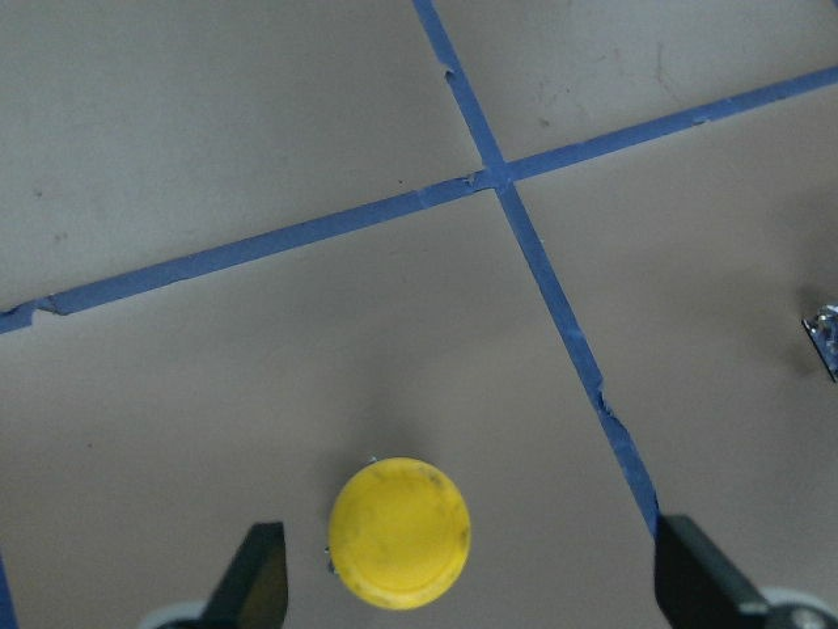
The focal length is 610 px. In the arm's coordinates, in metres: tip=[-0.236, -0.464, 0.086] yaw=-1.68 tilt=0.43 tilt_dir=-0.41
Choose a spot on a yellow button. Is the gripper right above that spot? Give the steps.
Yellow button: at (400, 527)
Where the gripper would land: (457, 536)
Error right in the picture ≈ -0.016 m
Error up in the picture ≈ 0.002 m
Picture right, in the arm's axes = (cos(yaw), sin(yaw)) = (cos(-1.68), sin(-1.68)) = (-0.109, -0.994)
Picture up, in the arm's axes = (-sin(yaw), cos(yaw)) = (0.994, -0.109)
Move = error right × picture right + error up × picture up = -0.016 × (-0.109, -0.994) + 0.002 × (0.994, -0.109) = (0.004, 0.016) m
Target = tip + move = (-0.236, -0.464) + (0.004, 0.016) = (-0.232, -0.448) m
Length of the move = √(0.004² + 0.016²) = 0.016 m
Lined up (within 0.02 m)? 0.016 < 0.02, so yes
